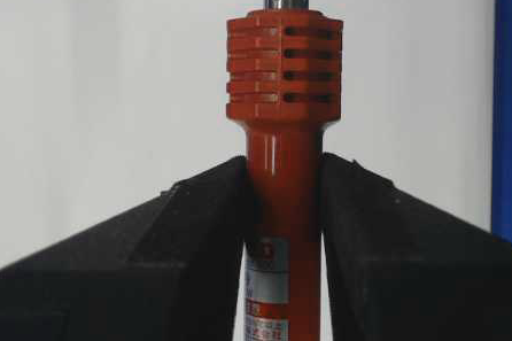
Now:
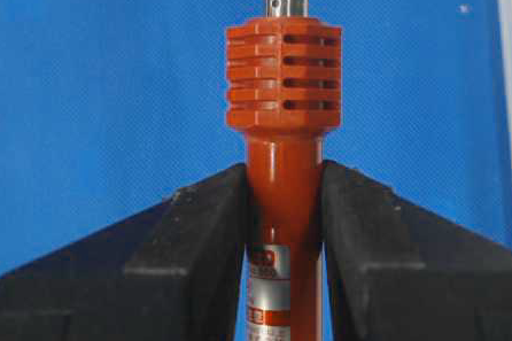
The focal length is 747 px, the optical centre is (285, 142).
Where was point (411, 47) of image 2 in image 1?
out of view
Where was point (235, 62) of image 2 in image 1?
moved
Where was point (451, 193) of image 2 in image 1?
out of view
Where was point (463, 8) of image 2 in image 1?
out of view
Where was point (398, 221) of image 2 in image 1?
on the gripper
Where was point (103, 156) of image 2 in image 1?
out of view
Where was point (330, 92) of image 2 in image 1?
moved
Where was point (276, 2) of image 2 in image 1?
moved
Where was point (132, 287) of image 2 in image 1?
on the gripper
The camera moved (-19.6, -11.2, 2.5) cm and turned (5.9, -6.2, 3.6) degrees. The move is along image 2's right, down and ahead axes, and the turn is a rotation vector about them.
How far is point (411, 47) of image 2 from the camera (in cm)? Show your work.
In image 1: out of view, so can't triangulate
Depth by eye ~ 27.5 cm
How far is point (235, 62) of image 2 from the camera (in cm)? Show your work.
In image 1: it moved, so can't triangulate
Depth by eye ~ 15.6 cm
